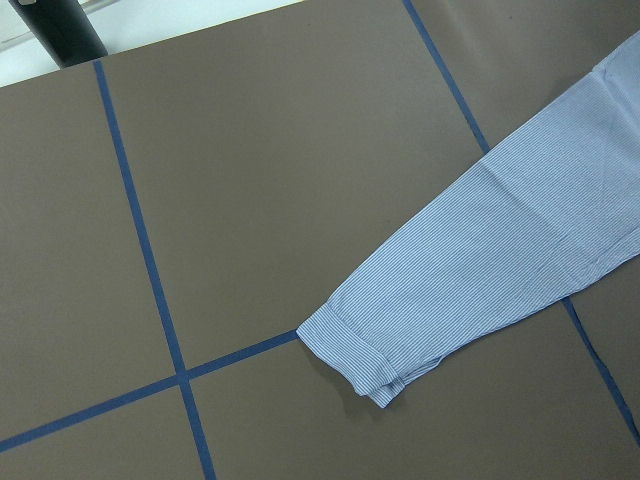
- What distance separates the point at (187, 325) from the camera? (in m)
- 0.463 m from the camera.
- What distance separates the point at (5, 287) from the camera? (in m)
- 0.471 m from the camera.
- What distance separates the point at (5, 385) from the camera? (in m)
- 0.443 m from the camera.
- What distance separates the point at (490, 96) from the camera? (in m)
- 0.549 m from the camera.
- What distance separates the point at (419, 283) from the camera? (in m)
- 0.479 m from the camera.
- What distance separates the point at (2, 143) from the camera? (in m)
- 0.519 m from the camera.
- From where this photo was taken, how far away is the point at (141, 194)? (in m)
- Approximately 0.504 m.
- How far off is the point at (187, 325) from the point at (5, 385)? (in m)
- About 0.179 m, straight-line.
